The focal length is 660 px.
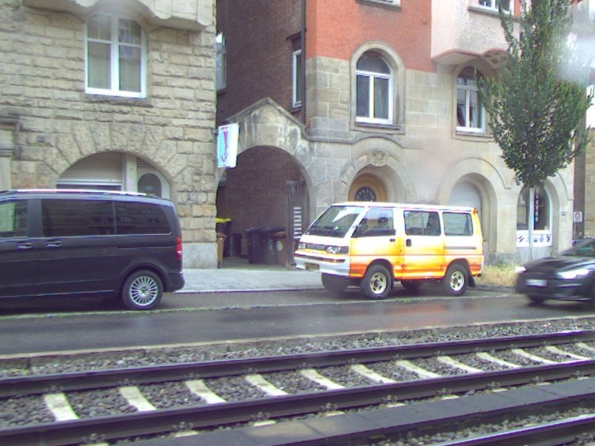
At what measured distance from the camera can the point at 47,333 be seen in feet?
27.4

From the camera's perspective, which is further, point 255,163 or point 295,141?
point 255,163

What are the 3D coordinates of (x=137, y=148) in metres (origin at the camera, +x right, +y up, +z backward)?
(-3.79, 1.70, -15.82)

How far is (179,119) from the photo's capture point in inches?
642

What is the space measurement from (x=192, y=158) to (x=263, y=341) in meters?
9.26

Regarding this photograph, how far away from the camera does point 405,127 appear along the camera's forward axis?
1994 cm

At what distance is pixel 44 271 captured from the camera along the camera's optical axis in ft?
33.8

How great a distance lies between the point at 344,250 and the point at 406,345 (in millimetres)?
5216

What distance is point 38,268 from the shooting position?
10.3 meters

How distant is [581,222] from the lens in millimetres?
41806

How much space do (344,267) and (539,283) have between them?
13.4 feet

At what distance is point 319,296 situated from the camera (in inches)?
520

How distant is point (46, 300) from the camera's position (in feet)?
37.2

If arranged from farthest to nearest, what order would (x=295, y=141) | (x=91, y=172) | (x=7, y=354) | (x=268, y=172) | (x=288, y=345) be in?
(x=268, y=172)
(x=295, y=141)
(x=91, y=172)
(x=7, y=354)
(x=288, y=345)

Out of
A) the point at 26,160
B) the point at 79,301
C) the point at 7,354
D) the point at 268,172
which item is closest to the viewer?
the point at 7,354

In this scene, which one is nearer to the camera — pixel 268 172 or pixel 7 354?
pixel 7 354

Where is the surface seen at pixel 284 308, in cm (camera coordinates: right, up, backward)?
(-22, -142, -1147)

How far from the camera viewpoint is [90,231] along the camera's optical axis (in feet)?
34.8

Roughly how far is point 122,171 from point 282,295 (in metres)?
5.41

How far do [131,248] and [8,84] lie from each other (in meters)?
5.86

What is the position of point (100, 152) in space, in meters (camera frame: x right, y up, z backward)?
(-4.65, 1.60, -15.82)

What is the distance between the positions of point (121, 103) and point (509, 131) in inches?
377
